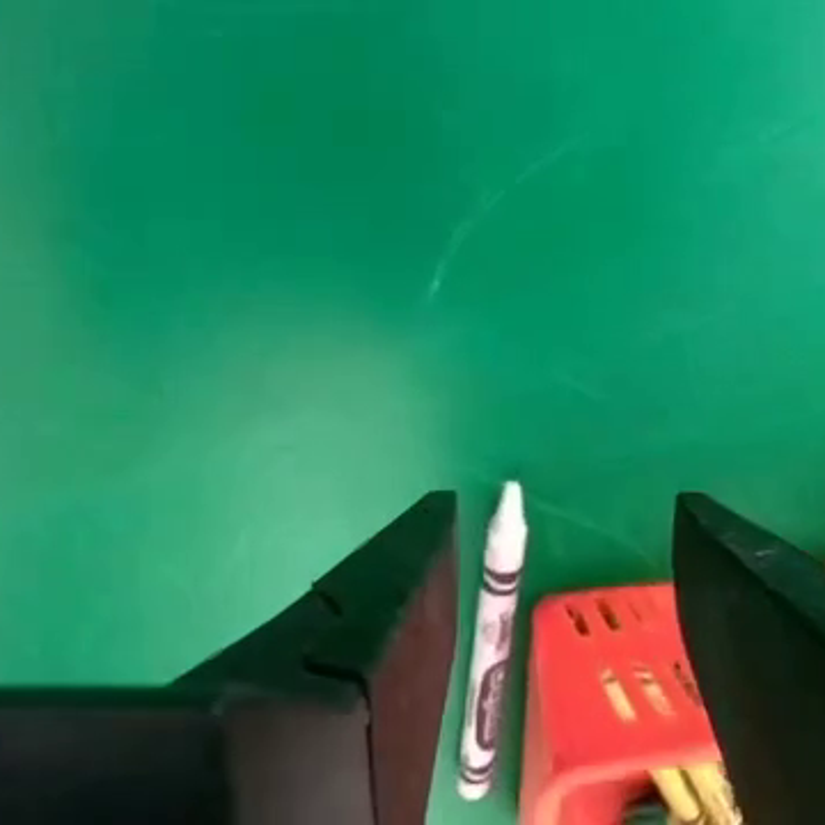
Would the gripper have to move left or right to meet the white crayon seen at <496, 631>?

From what I can see, left.

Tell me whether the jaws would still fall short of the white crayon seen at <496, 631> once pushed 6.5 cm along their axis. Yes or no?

No.

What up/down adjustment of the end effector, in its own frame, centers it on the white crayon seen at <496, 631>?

The gripper should go 5.2 cm down.

